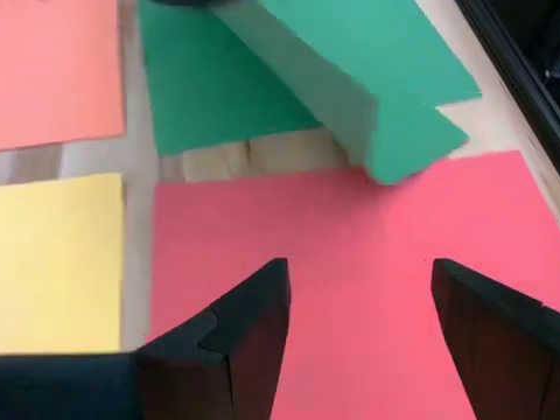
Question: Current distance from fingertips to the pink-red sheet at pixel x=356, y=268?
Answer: 16.1 cm.

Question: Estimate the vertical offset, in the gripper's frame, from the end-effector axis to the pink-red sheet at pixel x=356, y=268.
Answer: Down: 7.7 cm.

